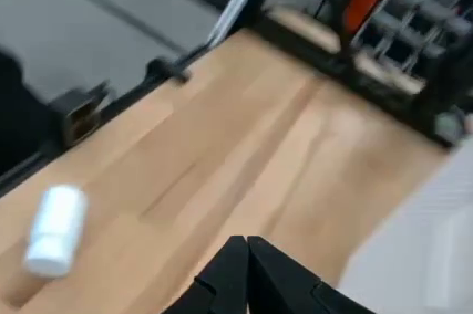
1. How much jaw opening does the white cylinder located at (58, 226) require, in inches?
~1.5 inches
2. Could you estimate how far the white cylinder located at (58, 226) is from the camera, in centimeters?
~29.6 centimeters
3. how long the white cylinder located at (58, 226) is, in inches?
~3.2 inches
